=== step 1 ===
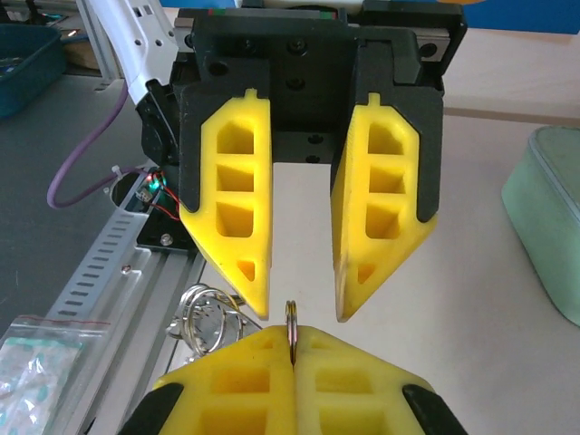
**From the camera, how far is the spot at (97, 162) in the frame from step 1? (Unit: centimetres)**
49.7

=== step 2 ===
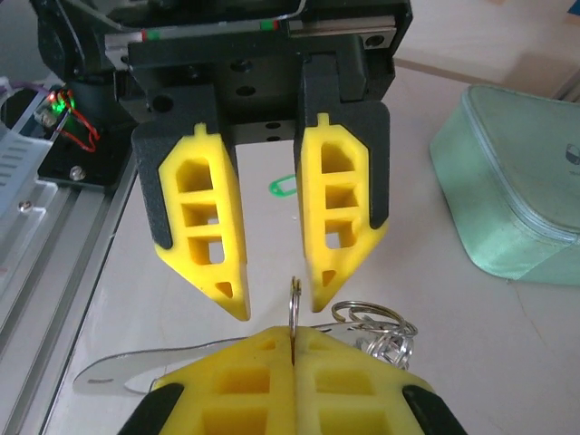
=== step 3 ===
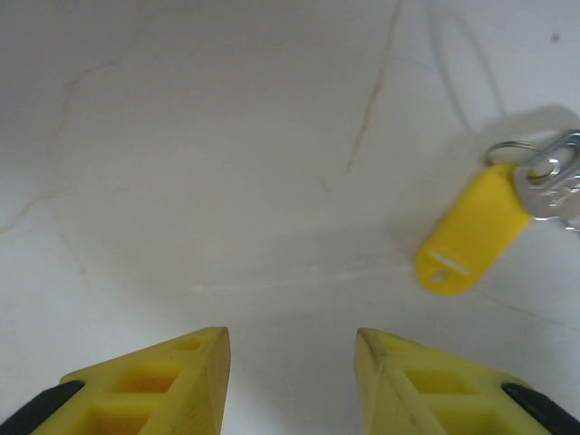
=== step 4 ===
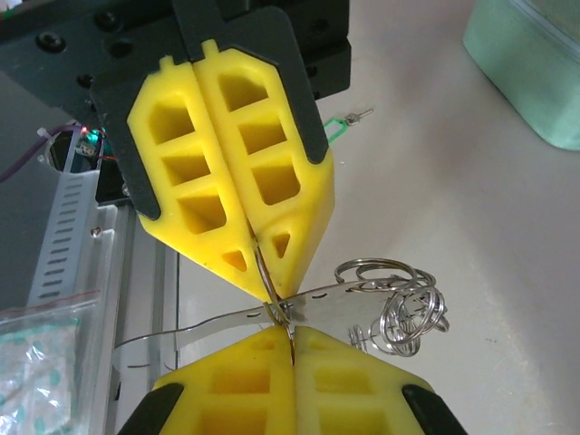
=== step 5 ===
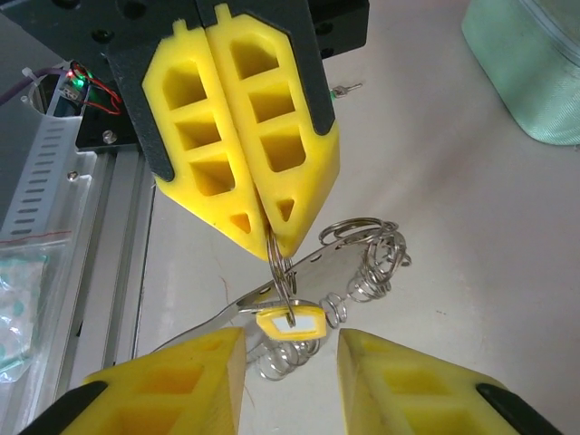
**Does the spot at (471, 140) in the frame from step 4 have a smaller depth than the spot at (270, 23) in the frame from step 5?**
no

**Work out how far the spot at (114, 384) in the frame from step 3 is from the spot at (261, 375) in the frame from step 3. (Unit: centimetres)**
10.0

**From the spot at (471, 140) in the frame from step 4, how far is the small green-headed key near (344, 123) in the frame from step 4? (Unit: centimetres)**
12.9

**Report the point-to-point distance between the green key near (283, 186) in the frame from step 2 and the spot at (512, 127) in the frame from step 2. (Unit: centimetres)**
26.9

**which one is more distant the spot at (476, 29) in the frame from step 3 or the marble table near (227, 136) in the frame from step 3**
marble table near (227, 136) in the frame from step 3

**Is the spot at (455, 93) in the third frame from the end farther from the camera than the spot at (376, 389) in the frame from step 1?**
yes

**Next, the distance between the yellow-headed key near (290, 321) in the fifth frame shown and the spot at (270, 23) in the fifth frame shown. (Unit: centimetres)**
8.1

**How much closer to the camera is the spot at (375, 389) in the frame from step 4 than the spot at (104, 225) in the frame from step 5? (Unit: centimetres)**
24.6

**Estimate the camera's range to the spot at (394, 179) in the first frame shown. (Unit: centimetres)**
10.7

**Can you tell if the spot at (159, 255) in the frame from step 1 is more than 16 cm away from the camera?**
yes

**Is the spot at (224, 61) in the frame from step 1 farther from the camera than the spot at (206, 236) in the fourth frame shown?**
yes

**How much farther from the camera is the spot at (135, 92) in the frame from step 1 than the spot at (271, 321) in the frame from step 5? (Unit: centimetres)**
23.3

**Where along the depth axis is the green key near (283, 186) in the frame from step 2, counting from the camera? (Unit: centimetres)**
39.2

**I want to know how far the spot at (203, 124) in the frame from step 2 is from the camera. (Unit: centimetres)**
10.9

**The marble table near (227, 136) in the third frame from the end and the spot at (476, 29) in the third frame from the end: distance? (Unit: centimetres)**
8.0

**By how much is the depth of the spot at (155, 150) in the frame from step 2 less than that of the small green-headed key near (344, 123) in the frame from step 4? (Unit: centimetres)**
27.8

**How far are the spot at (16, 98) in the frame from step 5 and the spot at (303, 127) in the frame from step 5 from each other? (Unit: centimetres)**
44.3

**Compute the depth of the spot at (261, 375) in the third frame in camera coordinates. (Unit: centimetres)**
15.5

